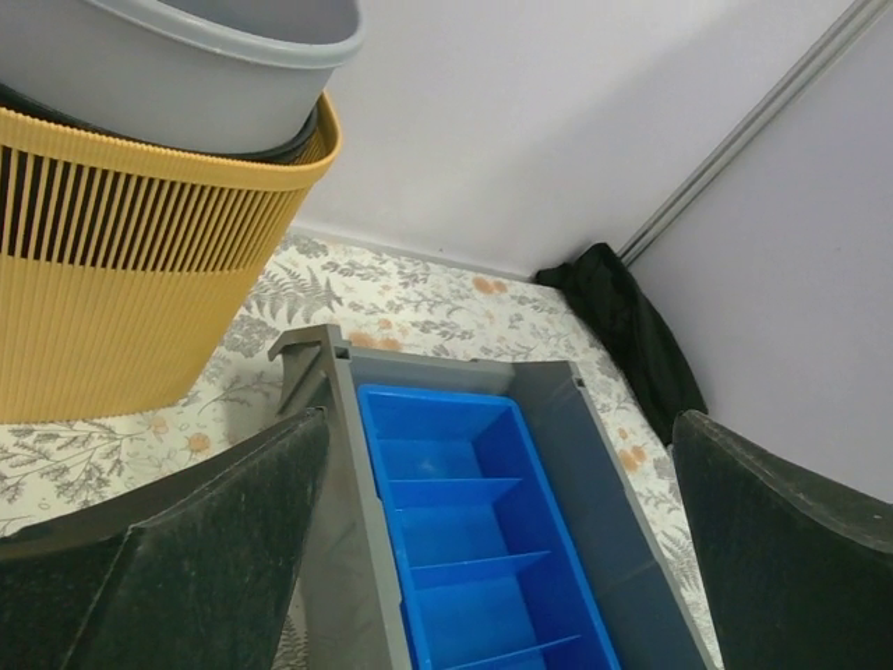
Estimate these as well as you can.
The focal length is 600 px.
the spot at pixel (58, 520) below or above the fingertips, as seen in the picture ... below
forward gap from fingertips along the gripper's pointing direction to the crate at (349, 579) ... 6.3 cm
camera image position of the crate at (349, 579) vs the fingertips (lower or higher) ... lower
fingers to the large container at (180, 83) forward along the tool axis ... 20.9 cm
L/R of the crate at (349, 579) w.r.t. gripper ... left
